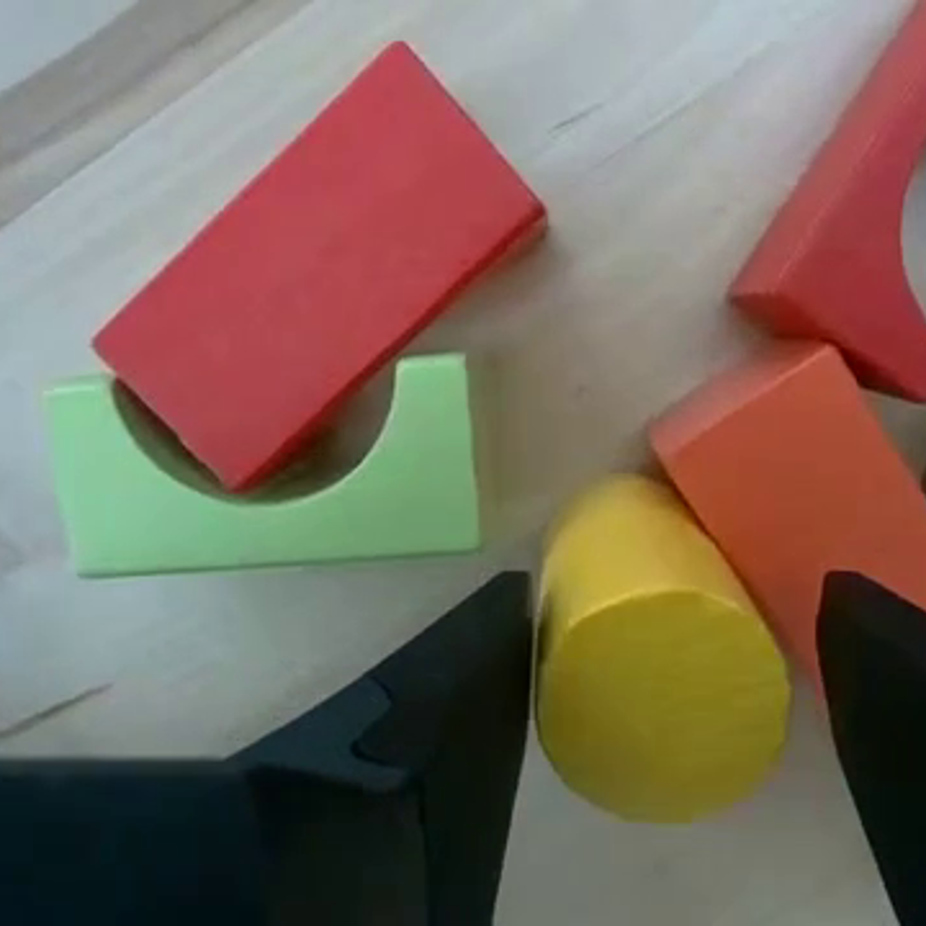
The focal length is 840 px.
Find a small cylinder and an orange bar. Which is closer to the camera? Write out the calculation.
Small cylinder: at (664, 652), depth ≈ 9.2 cm
Orange bar: at (826, 518), depth ≈ 12.1 cm
Compare the depths: 9.2 < 12.1
Closer: small cylinder
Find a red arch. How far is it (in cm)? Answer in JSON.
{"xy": [868, 194], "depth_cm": 11.3}
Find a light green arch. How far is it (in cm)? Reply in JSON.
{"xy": [273, 484], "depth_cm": 12.5}
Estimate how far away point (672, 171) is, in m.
0.140
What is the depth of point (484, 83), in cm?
13.6
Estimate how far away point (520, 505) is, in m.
0.151
